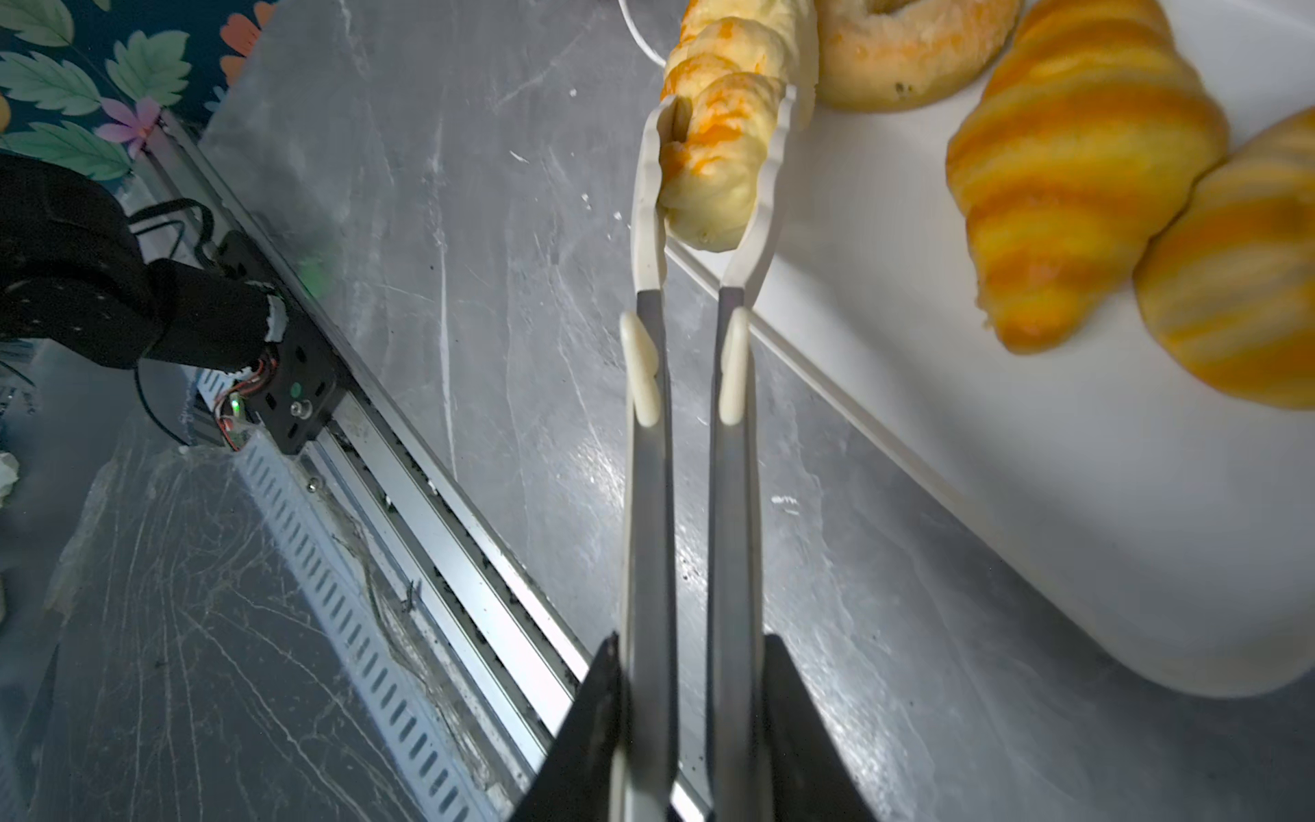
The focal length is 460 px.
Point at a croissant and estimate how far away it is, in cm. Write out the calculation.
Pixel: (1093, 132)
Edges: (982, 99), (1156, 232)
Size in the image = √((1156 - 982)² + (232 - 99)²) = 219 px
Real size ≈ 7.5 cm
Depth = focal length · real size / size in the image = 460 · 7.5 / 219 = 15.8 cm
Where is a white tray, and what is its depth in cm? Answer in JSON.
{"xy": [1134, 486], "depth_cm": 17.4}
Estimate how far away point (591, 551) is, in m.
0.25
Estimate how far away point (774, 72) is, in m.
0.15
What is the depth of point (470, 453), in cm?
28.5
